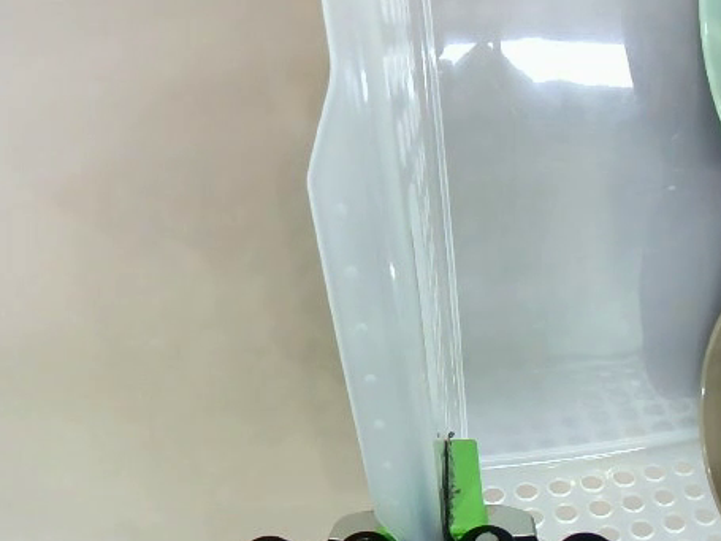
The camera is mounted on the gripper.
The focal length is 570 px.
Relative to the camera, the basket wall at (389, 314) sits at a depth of 8.7 cm.
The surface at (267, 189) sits 16.6 cm from the camera.
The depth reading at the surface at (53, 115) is 16.0 cm.
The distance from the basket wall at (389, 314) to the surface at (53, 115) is 13.8 cm.
